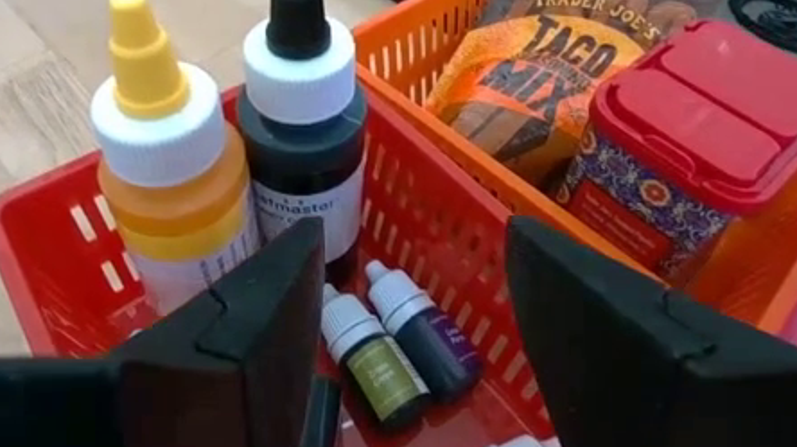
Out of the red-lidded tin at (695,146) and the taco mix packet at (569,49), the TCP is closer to the red-lidded tin.
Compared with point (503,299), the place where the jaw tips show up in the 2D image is higher.
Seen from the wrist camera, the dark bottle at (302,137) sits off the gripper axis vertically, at 0.6cm up.
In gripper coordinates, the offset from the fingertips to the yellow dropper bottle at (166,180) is 5.1cm left, 0.4cm up and 1.6cm forward.
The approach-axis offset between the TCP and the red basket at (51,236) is 4.6cm.
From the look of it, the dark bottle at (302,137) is 14.2cm from the camera.
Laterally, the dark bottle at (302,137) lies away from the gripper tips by 2.4cm left.
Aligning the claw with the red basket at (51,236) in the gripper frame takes 9.6cm left and 2.7cm down.
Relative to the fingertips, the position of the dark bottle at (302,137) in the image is higher.
